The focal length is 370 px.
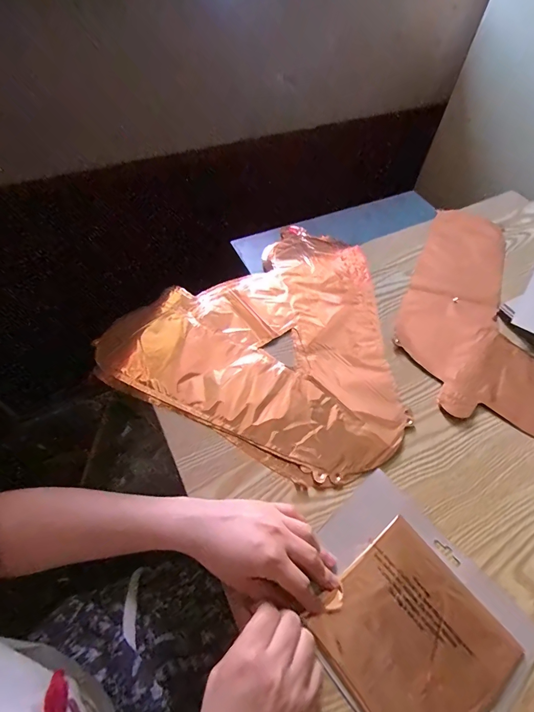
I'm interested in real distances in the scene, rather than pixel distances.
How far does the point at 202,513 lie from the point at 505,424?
370 millimetres

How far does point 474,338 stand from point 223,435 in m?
0.375

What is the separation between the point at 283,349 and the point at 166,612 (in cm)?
35.3

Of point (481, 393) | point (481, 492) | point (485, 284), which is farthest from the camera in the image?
point (485, 284)

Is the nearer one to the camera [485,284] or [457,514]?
[457,514]

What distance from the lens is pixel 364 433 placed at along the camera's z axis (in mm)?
422

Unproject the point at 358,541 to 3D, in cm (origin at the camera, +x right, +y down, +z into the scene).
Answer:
(9.0, 18.2, 35.9)

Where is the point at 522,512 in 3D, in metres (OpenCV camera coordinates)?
(0.270, 0.165, 0.386)

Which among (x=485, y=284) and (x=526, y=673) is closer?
(x=526, y=673)

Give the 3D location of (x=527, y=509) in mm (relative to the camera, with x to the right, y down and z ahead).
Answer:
(276, 163, 388)

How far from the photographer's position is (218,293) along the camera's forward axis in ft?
1.717

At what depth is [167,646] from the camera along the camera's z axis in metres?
0.419

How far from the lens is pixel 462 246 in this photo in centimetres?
63.0

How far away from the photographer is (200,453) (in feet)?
1.319

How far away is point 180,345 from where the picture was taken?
491 mm

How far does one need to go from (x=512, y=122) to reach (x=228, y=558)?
1.076 metres

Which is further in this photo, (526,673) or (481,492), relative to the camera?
(481,492)

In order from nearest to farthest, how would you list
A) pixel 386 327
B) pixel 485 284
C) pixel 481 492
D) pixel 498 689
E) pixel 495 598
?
pixel 498 689 < pixel 495 598 < pixel 481 492 < pixel 386 327 < pixel 485 284

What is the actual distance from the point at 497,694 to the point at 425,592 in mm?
84

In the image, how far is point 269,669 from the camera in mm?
259

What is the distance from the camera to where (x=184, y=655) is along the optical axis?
0.417 metres

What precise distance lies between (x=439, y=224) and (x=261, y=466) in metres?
0.543

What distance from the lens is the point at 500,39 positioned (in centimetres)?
76.6
